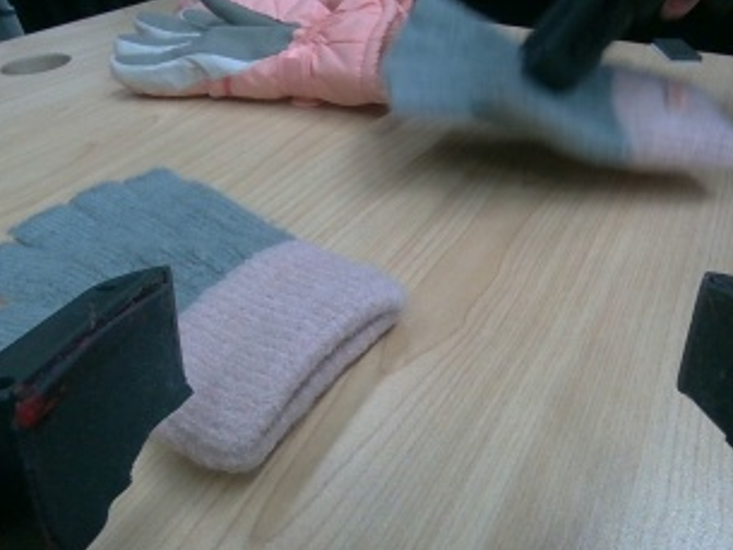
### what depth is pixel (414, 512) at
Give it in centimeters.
Roughly 12.8 cm.

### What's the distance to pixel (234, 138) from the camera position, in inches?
Roughly 11.5 in from the viewpoint.

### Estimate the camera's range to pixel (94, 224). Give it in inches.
8.7 in from the camera.

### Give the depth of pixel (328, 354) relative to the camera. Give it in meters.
0.153 m from the camera.

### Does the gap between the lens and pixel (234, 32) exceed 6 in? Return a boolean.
True

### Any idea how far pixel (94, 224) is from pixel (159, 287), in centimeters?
My estimate is 15.5 cm.

